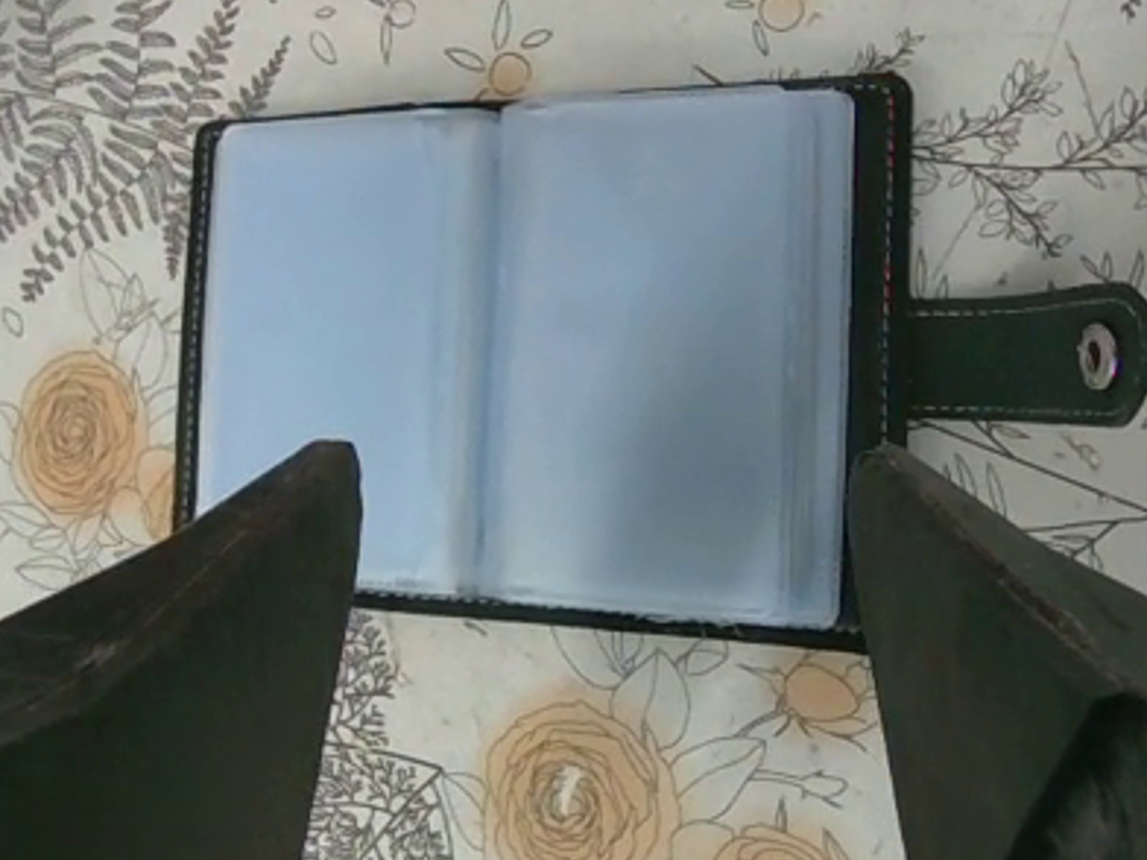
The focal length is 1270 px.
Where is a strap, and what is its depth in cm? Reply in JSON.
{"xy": [1040, 358], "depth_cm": 21.0}
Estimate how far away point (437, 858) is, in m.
0.249
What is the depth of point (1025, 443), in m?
0.217
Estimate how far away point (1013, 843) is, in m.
0.089
